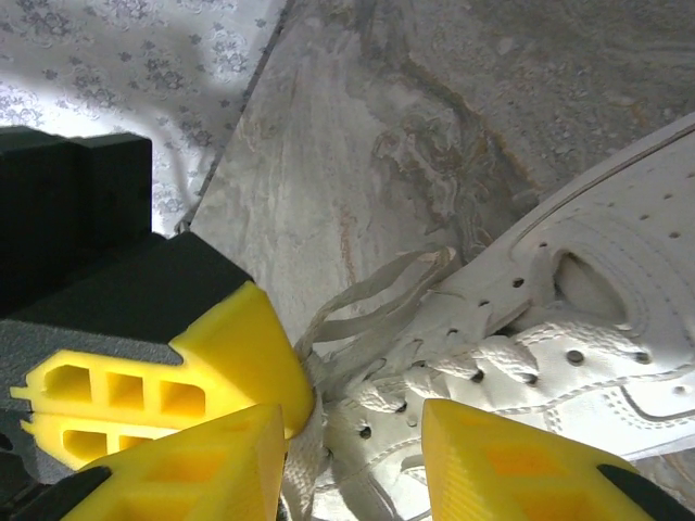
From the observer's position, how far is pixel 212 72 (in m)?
0.57

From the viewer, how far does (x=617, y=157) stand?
14.2cm

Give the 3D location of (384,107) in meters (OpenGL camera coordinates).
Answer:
(0.027, 0.115, -0.318)

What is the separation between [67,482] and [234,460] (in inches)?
0.92

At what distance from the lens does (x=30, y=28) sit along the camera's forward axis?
18.38 inches

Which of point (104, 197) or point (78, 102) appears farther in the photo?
point (78, 102)

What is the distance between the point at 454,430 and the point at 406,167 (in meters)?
0.23

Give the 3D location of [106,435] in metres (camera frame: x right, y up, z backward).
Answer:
(-0.064, -0.046, -0.111)

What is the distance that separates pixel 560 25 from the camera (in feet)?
0.71

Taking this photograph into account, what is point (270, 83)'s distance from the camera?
20.02 inches

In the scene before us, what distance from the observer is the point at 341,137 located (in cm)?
35.6

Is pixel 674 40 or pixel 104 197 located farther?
pixel 674 40

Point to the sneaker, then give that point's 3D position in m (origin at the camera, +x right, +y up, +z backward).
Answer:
(608,282), at (0.066, -0.006, -0.107)

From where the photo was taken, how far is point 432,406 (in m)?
0.09

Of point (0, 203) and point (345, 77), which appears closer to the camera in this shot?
point (0, 203)

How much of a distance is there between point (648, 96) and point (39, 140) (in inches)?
8.64

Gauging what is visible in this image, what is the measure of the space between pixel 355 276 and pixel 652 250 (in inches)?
8.16

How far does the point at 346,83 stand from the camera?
0.37m
